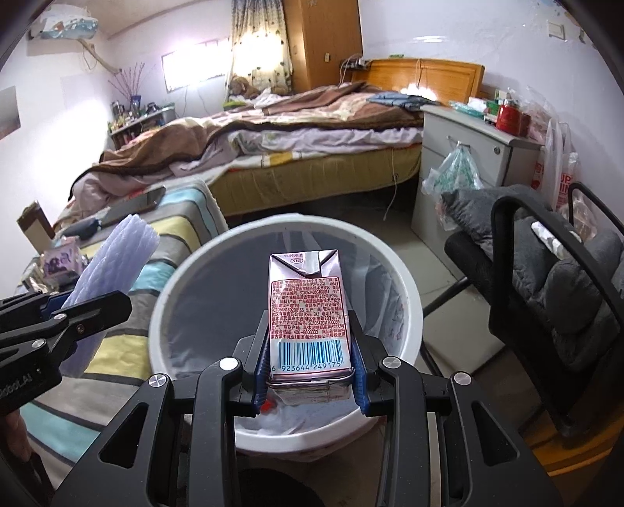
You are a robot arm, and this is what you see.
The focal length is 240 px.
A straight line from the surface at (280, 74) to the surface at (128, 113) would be 1.833 metres long.
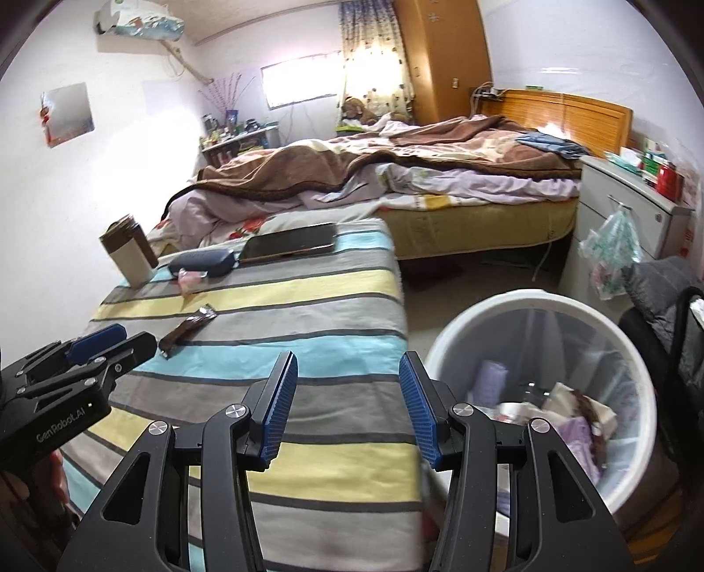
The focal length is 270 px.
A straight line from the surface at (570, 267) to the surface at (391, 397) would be 0.998 metres long.
